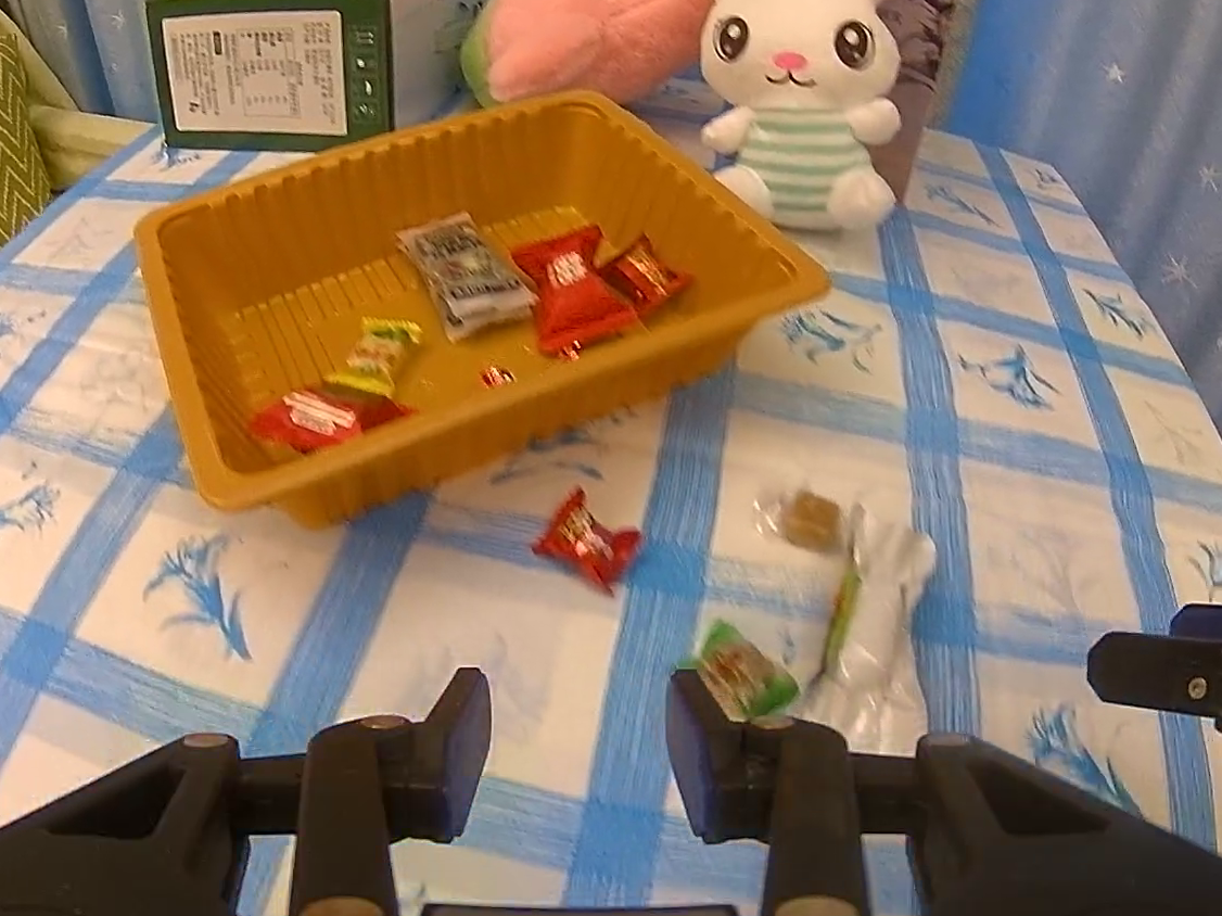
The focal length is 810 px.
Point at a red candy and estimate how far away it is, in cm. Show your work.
Pixel: (598, 550)
Edges: (553, 517), (628, 564)
Span in the image = √((628 − 553)² + (564 − 517)²) = 89 px
Actual span ≈ 3.6 cm
Distance from the camera = focal length × actual span ÷ span in the image = 810 × 3.6 ÷ 89 = 32.8 cm
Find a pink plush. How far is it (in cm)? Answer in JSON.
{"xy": [598, 21], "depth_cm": 49.9}
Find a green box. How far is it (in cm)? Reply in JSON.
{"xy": [320, 40], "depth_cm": 46.5}
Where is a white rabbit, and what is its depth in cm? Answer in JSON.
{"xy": [803, 60], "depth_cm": 41.2}
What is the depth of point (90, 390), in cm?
36.5
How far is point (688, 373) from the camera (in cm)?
37.3
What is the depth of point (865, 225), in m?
0.453
